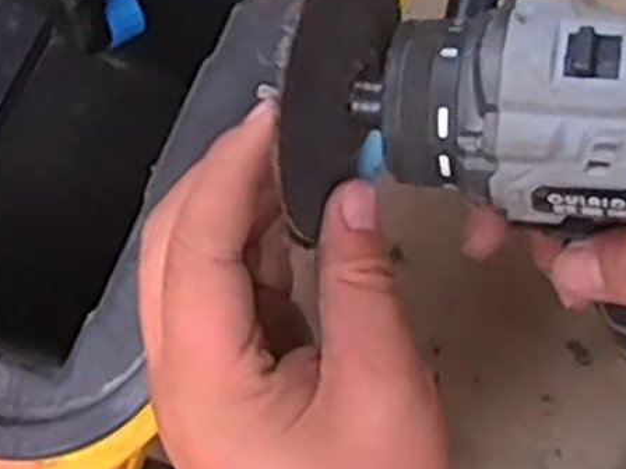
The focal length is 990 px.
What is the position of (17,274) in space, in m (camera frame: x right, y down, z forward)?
(-0.195, 0.025, 0.688)

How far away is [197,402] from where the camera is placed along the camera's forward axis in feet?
0.856

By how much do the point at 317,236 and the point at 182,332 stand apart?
0.161 feet

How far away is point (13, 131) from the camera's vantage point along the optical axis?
656 mm

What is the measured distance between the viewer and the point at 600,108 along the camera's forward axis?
235 millimetres

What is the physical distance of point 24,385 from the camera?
355 millimetres

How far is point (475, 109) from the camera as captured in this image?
0.247m

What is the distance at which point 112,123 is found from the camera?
0.673m

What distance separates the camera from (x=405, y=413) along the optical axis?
0.883ft

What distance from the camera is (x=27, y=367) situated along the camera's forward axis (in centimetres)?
35.7

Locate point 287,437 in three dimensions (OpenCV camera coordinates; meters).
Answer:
(-0.006, 0.051, 0.262)

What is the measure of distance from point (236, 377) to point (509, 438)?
66.1 cm

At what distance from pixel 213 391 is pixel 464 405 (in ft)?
2.113

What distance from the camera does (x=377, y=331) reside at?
0.901 feet

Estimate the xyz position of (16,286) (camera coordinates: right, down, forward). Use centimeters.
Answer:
(-19.6, 3.3, 69.1)

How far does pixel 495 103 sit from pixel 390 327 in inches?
2.79

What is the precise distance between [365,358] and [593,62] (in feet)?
0.324
